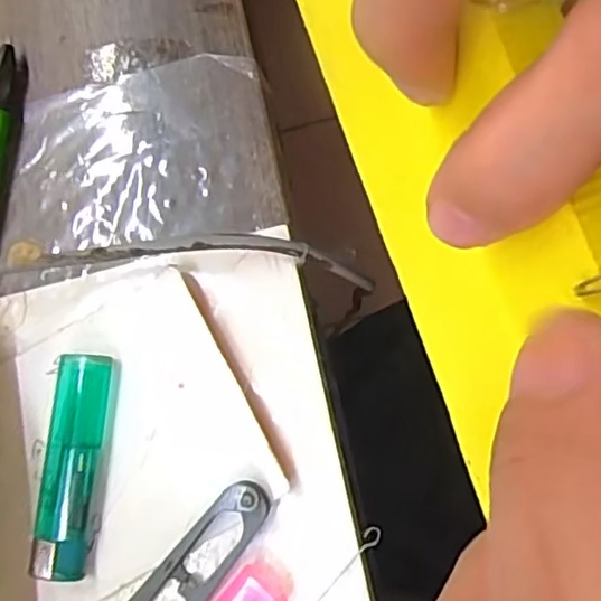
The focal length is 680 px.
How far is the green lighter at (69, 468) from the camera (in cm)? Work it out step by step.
Edge pixels: (90, 354), (58, 582)
Actual size ≈ 8.4 cm
Size in the image = √((90 − 58)² + (582 − 354)²) = 230 px
Distance = focal length × actual size / size in the image = 680 × 8.4 / 230 = 24.8 cm
